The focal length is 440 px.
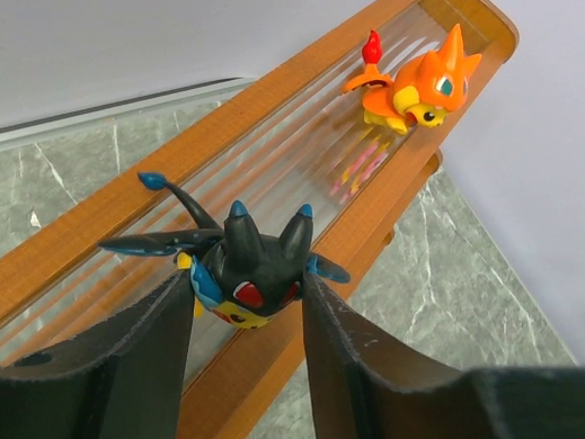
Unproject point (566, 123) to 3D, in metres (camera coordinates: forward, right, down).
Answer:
(0.639, 0.382, -0.135)

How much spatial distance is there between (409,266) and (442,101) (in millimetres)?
429

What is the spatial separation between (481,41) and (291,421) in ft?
1.347

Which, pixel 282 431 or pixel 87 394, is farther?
pixel 282 431

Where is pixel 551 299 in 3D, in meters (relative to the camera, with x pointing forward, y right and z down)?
(0.738, 0.422, 0.132)

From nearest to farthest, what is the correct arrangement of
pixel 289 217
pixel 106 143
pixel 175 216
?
pixel 175 216
pixel 289 217
pixel 106 143

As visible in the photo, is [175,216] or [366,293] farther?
[366,293]

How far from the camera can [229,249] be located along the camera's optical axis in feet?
0.454

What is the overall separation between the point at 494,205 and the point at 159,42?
590 mm

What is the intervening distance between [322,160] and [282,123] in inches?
1.20

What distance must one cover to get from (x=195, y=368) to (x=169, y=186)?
3.06 inches

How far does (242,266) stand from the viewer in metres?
0.137

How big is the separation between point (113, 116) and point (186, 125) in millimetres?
91

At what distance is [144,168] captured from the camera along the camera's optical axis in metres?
0.196

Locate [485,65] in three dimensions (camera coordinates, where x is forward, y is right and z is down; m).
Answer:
(0.359, 0.152, -0.122)

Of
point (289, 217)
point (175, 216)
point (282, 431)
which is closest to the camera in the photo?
point (175, 216)

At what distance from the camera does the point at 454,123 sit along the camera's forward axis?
1.023 ft

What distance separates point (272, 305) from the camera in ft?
0.471

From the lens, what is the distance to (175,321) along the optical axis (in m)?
0.123

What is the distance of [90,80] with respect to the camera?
1.512ft

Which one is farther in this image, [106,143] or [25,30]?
[106,143]

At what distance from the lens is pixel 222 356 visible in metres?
0.176

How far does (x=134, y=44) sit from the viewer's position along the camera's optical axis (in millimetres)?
446
